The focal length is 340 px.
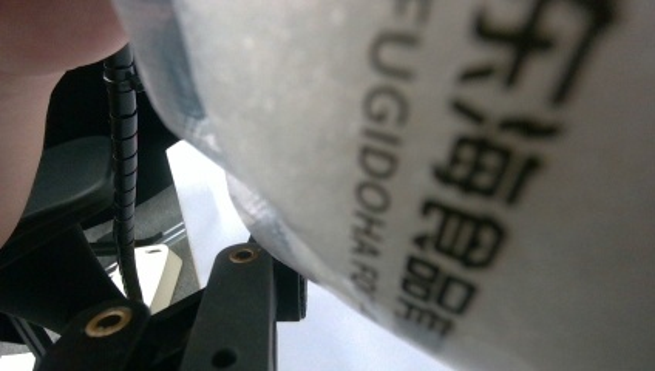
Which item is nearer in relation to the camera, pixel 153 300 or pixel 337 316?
pixel 337 316

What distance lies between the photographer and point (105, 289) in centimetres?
32.8

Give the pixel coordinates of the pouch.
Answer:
(464,155)

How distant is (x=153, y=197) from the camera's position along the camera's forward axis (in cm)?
140.1

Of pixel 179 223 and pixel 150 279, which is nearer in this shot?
pixel 150 279

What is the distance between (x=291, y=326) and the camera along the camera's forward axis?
0.706ft

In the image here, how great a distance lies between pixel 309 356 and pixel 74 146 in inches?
9.87

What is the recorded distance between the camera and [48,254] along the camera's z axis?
271mm

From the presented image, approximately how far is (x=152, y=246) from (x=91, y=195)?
1065 millimetres

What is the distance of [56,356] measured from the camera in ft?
0.199

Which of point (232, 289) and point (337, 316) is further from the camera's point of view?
point (337, 316)

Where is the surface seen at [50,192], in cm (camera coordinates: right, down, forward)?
(-19.3, 0.5, 23.2)

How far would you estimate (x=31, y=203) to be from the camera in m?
0.225

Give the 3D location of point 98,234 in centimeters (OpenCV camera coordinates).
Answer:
(-93.4, 20.1, 136.1)

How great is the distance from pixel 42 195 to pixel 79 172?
2.7 cm

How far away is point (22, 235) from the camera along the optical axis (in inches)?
8.65

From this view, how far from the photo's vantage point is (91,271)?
1.018 feet
